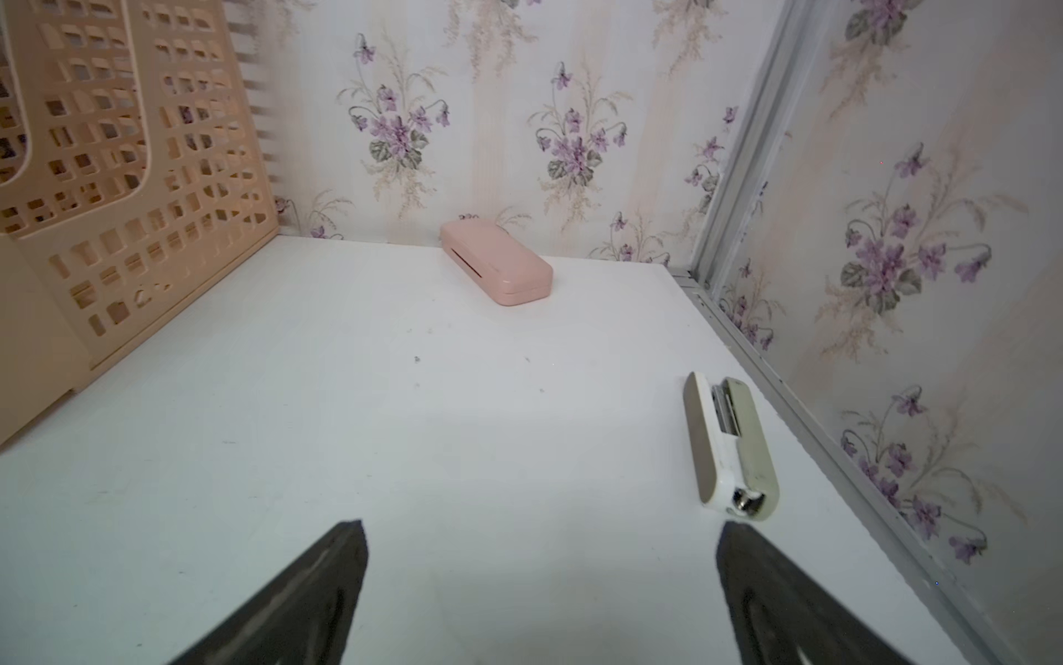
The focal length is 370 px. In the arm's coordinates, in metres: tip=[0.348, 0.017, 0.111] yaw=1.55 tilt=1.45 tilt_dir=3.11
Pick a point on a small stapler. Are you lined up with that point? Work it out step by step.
Small stapler: pixel (732, 460)
Spot straight below the gripper: below the picture
Offset right in the picture ≈ 0.132 m
Offset up in the picture ≈ 0.102 m
Picture right, in the arm's axes = (cos(yaw), sin(yaw)) = (cos(1.55), sin(1.55)) = (0.021, 1.000)
Picture up, in the arm's axes = (-sin(yaw), cos(yaw)) = (-1.000, 0.021)
Move = offset right × picture right + offset up × picture up = 0.132 × (0.021, 1.000) + 0.102 × (-1.000, 0.021) = (-0.099, 0.134) m
New position = tip + move = (0.348, 0.017) + (-0.099, 0.134) = (0.249, 0.151) m
Distance to move = √((-0.099)² + 0.134²) = 0.167 m
Lined up (within 0.02 m)? 0.167 ≥ 0.02, so no
